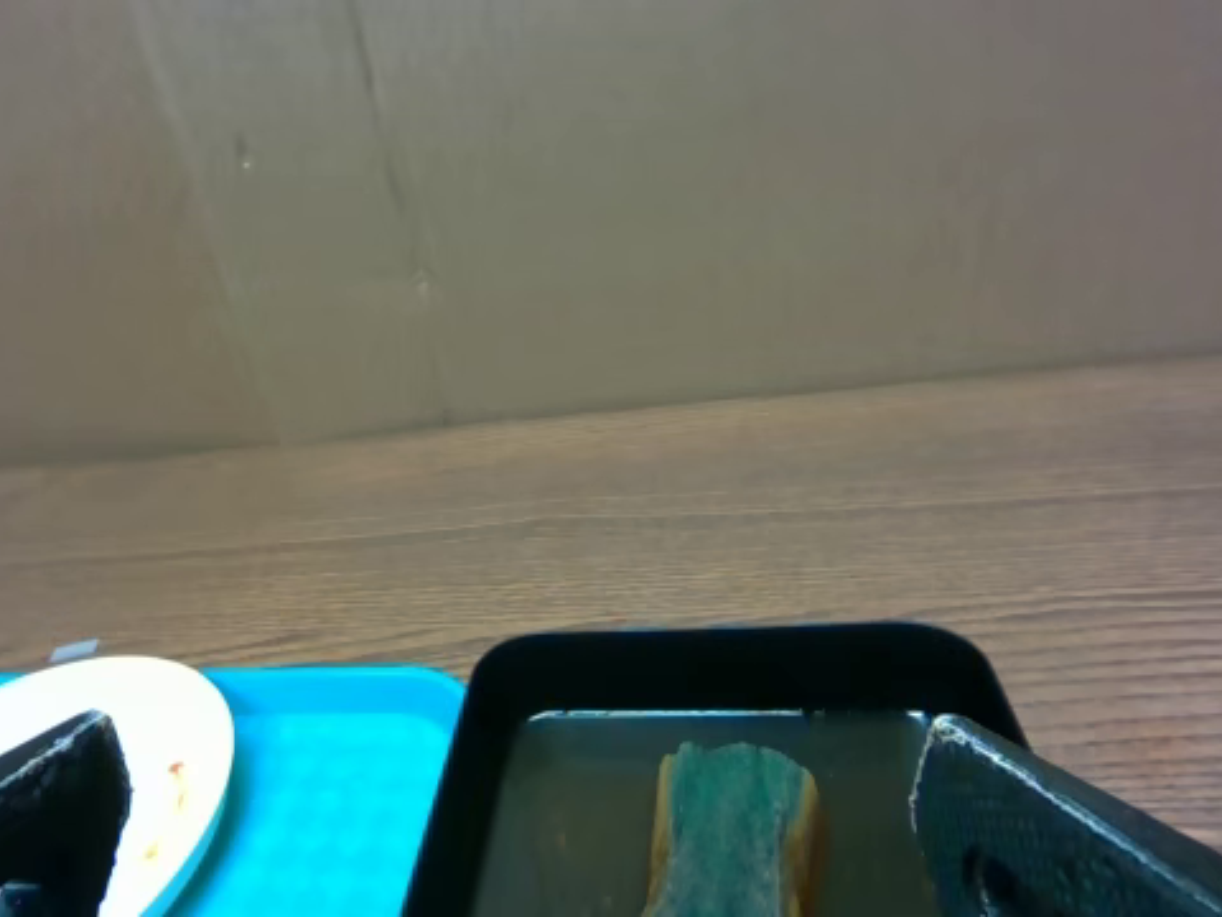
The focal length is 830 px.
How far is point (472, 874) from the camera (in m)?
0.285
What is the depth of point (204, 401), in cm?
68.4
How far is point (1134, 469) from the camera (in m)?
0.446
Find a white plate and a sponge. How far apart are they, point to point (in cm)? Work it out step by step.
White plate: at (164, 709), depth ≈ 37.1 cm
Sponge: at (737, 801), depth ≈ 26.4 cm
Difference across the image ≈ 23.0 cm
Depth difference = 37.1 - 26.4 = 10.7 cm
Straight-line distance = √(difference across the image² + depth difference²) = √(23.0² + 10.7²) = 25.4 cm
